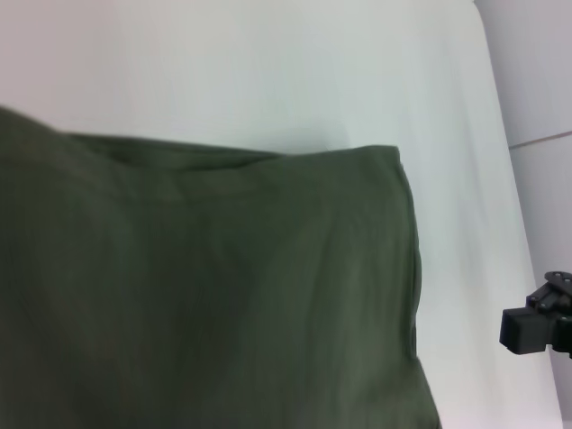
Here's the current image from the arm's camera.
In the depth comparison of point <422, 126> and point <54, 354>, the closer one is point <54, 354>.
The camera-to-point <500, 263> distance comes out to 631 mm.
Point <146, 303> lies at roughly 212 mm from the camera.
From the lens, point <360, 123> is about 408 mm away.
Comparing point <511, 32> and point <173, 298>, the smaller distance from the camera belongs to point <173, 298>.
